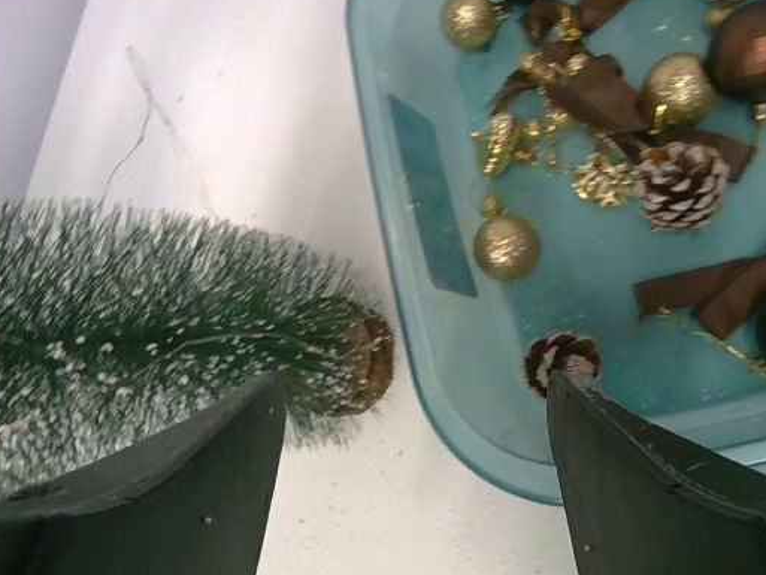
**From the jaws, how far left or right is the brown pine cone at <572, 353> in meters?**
right 0.080

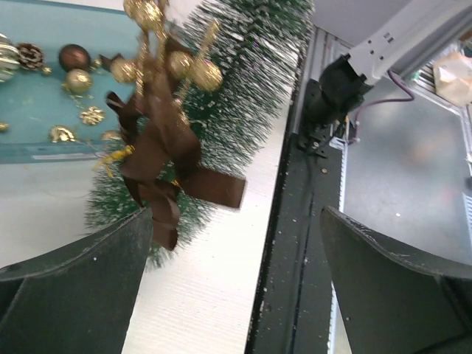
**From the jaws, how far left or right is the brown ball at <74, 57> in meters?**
left 0.254

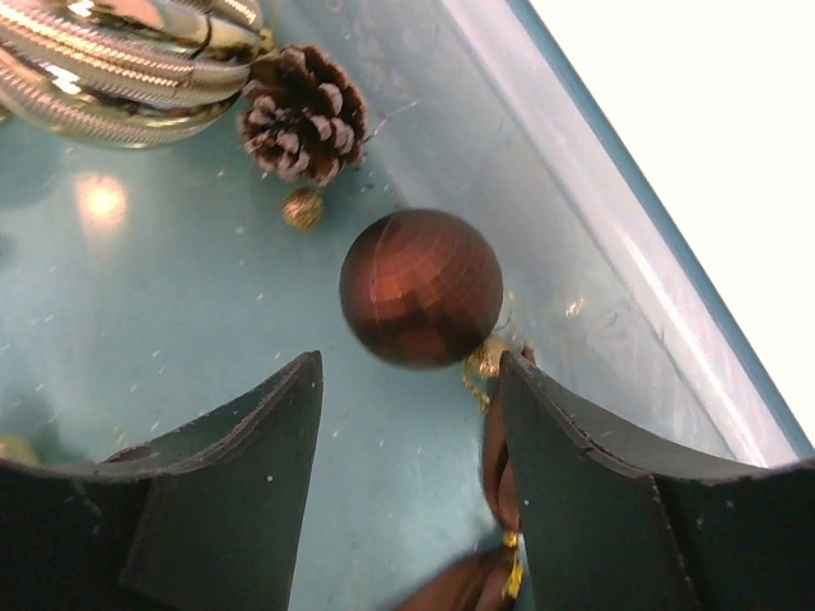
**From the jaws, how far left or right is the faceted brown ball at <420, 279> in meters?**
right 0.003

